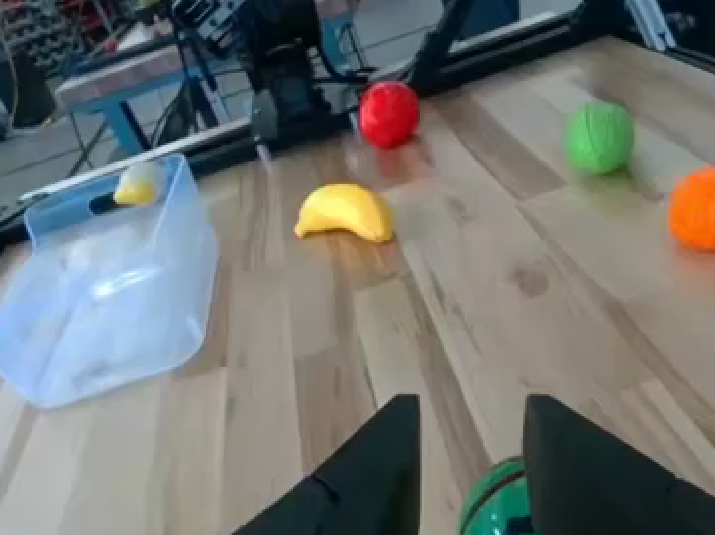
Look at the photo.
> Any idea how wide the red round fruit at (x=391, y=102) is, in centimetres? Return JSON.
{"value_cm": 5.6}
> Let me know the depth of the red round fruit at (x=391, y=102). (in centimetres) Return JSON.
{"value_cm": 62.0}
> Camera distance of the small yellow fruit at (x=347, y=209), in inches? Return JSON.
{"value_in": 19.5}
